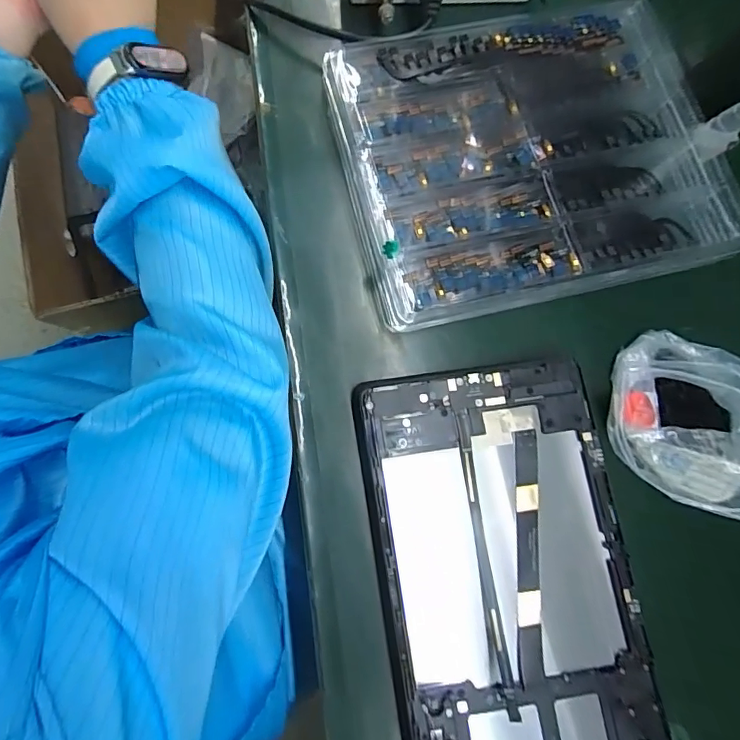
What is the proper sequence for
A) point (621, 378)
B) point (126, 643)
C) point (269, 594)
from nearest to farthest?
1. point (126, 643)
2. point (621, 378)
3. point (269, 594)

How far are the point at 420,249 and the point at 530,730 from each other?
0.983 feet

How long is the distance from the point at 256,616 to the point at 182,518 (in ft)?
0.85

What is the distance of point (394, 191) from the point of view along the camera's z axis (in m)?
0.34

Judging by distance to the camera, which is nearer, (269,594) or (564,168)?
(564,168)

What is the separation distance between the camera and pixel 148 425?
8.71 inches

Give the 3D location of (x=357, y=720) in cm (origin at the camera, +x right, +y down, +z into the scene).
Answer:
(-1.2, 22.2, 35.5)

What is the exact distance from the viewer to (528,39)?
355mm

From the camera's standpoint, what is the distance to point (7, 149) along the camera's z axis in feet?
0.99

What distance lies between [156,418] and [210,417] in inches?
0.96

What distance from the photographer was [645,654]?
13.21 inches

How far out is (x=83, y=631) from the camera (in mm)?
162

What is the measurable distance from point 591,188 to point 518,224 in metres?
0.06

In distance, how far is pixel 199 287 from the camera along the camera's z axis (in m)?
0.25

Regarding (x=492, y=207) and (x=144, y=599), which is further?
(x=492, y=207)

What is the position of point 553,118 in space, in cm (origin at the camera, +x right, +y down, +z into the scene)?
(13.9, -19.6, 35.4)

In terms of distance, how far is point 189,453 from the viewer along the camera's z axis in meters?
0.21

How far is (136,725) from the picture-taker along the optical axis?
0.16m

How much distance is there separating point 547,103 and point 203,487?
36.0cm

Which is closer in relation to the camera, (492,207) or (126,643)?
(126,643)

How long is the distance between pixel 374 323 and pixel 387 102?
0.552 feet

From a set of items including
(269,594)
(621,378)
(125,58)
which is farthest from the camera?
(269,594)

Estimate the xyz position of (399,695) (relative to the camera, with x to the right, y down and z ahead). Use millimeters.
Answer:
(14, 186, 322)
